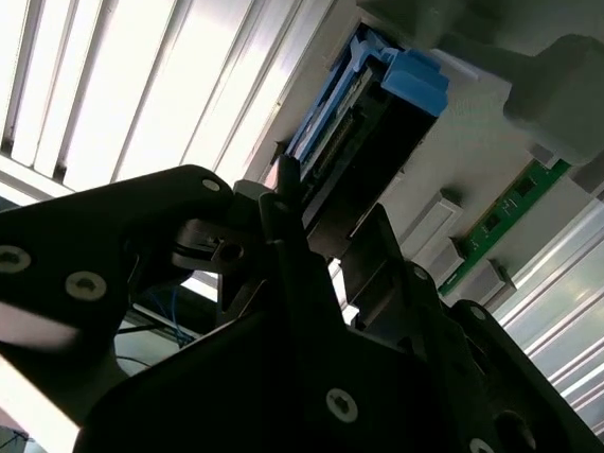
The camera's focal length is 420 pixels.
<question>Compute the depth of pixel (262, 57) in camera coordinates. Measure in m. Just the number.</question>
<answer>0.260</answer>
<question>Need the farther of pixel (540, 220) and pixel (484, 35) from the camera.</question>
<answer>pixel (540, 220)</answer>
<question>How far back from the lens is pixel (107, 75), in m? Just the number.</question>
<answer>0.272</answer>
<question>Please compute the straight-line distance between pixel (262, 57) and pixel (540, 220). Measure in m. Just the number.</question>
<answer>0.215</answer>
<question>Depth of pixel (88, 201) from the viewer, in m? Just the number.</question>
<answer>0.086</answer>
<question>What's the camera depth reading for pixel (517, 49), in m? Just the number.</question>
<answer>0.240</answer>
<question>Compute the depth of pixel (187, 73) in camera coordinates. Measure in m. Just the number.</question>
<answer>0.268</answer>
